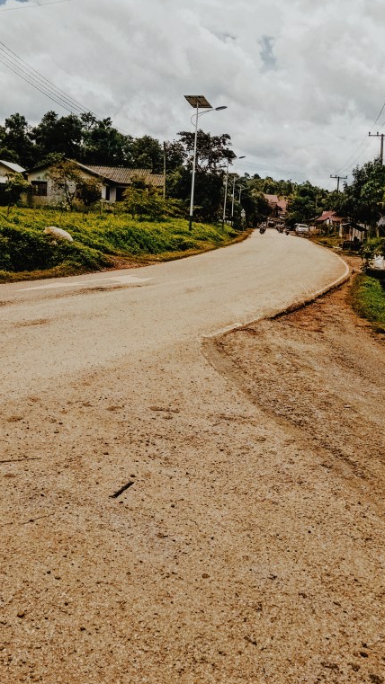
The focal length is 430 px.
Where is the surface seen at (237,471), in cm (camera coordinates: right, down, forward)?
(35, 97, 338)

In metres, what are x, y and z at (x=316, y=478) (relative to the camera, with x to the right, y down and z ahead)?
(0.96, 1.04, 3.39)

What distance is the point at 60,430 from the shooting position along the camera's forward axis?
3687 millimetres

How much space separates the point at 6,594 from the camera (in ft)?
7.14

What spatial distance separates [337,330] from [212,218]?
34092 mm

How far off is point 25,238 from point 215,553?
1210 cm

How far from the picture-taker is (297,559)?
8.39 ft

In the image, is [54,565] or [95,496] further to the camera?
[95,496]

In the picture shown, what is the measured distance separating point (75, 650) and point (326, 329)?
24.7 ft

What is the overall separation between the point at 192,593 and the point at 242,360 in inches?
154

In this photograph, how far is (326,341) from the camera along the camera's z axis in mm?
7671

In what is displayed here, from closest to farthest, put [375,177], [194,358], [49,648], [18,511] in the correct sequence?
1. [49,648]
2. [18,511]
3. [194,358]
4. [375,177]

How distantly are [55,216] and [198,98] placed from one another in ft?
47.6

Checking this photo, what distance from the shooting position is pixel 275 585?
236 cm

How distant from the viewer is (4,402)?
162 inches

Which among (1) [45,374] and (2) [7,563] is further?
(1) [45,374]

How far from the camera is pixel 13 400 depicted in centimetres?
415

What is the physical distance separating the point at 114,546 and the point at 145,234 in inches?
766

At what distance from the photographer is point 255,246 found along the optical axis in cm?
3014

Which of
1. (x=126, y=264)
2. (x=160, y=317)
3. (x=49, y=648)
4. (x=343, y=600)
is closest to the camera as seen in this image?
(x=49, y=648)

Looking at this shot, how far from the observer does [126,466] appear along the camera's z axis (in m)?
3.28

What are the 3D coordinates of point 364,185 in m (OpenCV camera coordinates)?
(15.23, -13.88, 36.52)

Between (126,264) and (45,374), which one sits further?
(126,264)
